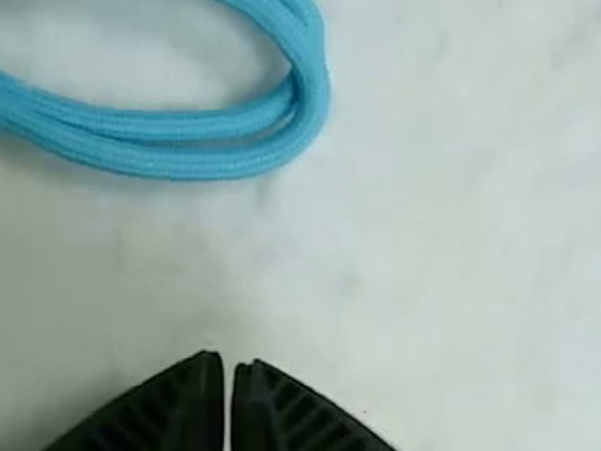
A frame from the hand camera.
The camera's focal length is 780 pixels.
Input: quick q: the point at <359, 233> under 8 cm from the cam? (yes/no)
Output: No
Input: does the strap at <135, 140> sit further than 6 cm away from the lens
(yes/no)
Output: Yes
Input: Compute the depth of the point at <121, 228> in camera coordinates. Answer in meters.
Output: 0.150 m
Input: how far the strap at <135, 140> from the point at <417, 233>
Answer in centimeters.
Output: 5.9 cm
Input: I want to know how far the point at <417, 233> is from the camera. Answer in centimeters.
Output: 15.9 cm
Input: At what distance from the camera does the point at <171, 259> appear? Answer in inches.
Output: 5.9 in
